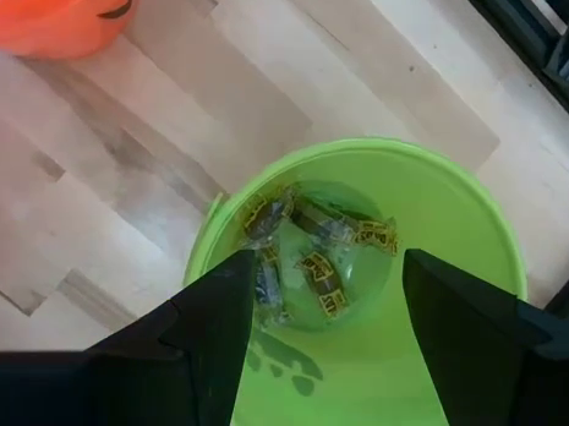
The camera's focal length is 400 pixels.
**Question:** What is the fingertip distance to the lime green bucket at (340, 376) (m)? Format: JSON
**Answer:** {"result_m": 0.143}

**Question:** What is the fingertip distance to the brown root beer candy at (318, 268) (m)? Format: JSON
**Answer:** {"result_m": 0.160}

